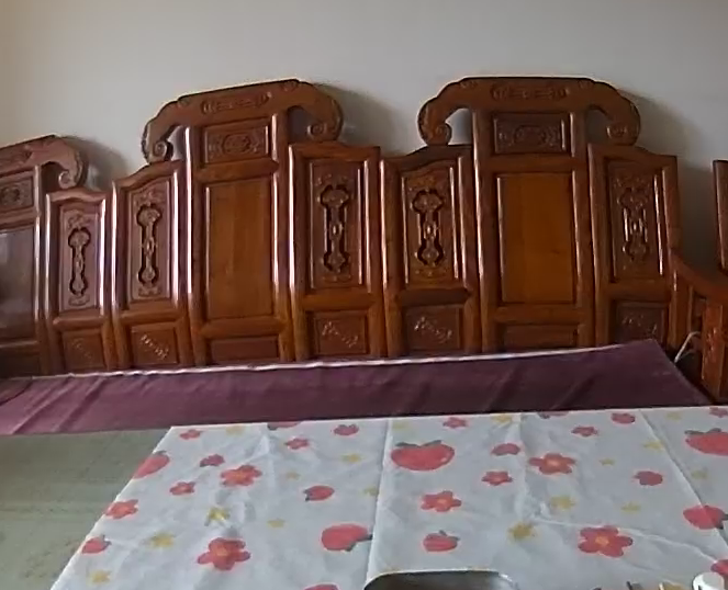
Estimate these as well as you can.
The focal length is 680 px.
Relative to the camera, is the point at column 441, row 56 farther off than the point at column 211, row 545? Reply YES or NO.
YES
Tell me how far into the scene the point at column 221, row 298 sits, measured from the camera. Measure in cm.
Looks like 165 centimeters.
What is the depth value of the point at column 244, row 47 in cm?
Maybe 163 centimeters.
